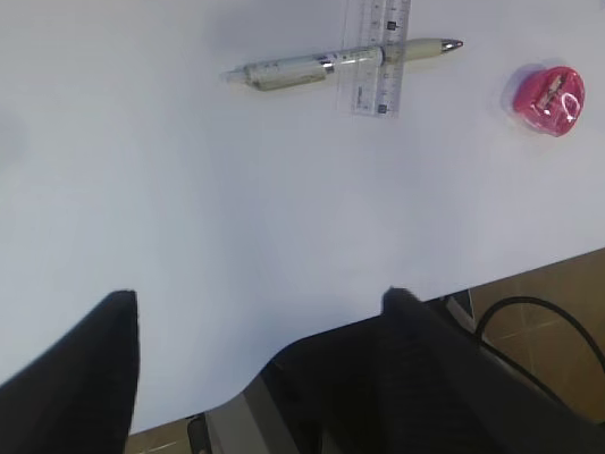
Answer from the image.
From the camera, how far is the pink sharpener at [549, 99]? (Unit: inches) 13.9 in
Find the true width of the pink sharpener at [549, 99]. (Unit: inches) 1.6 in
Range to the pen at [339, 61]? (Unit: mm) 337 mm
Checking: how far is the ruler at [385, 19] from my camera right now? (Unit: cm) 34.4 cm
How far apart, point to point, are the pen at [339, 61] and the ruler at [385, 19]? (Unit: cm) 4.0 cm
